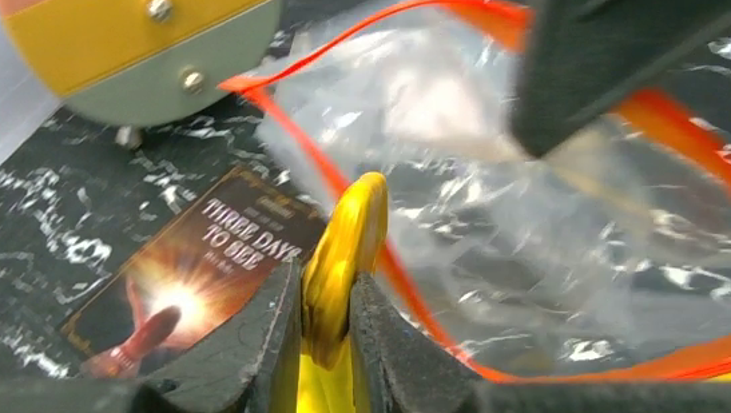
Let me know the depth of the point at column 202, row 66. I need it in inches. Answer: Around 20.7 in.
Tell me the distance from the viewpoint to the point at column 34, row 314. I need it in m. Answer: Around 0.456 m.
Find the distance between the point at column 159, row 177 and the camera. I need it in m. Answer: Around 0.536 m.
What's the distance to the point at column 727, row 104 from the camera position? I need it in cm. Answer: Around 49.9 cm.
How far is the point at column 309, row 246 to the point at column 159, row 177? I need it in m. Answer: Around 0.188 m.
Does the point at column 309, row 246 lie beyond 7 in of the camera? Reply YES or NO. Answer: YES.
